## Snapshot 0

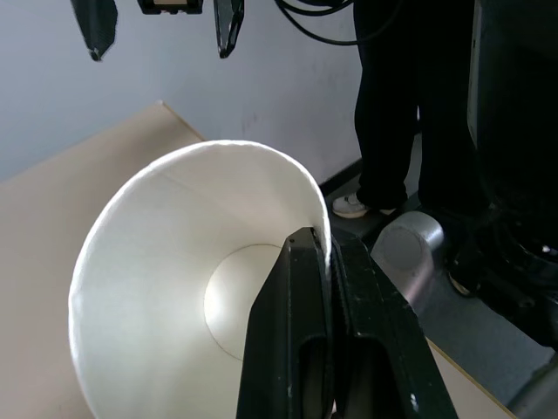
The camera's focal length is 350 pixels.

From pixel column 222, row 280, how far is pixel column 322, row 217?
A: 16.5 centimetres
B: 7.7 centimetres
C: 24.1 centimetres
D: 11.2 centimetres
B
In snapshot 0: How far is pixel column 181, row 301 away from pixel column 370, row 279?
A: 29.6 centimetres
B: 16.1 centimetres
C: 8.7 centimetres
C
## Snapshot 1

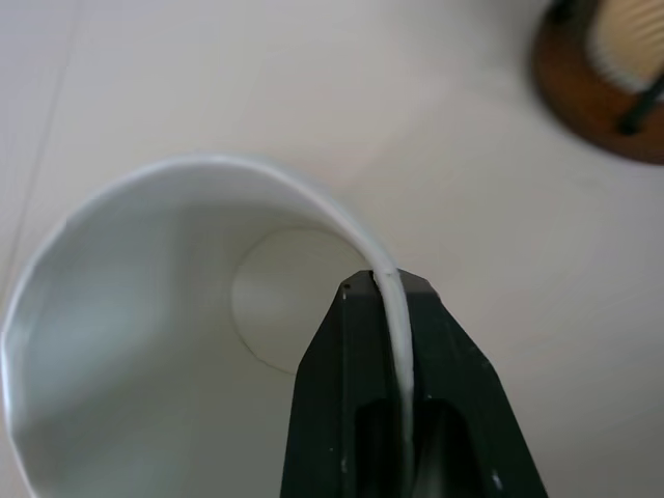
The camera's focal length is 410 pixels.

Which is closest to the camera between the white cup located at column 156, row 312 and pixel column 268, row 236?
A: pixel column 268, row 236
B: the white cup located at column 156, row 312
B
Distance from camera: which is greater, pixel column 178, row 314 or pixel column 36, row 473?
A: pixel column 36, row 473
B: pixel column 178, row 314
B
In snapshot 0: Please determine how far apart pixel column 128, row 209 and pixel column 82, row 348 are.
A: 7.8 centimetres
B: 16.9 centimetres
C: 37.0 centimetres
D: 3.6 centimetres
D
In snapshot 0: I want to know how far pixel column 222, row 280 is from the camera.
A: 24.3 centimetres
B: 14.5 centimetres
B
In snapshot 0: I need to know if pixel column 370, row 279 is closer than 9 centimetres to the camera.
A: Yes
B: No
A
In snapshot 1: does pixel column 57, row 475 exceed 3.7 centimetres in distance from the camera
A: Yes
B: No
A
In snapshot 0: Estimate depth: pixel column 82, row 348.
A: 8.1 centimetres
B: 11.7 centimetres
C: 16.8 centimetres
A
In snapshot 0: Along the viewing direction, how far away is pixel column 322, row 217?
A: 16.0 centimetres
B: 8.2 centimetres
B
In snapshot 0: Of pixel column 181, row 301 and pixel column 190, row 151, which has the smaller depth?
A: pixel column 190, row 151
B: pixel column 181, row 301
A
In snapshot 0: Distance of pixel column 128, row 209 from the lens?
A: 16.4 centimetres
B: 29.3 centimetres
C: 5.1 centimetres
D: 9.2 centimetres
D
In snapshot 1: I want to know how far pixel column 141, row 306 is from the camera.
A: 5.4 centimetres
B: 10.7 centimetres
B
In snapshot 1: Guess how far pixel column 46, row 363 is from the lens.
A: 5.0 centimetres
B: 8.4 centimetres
B
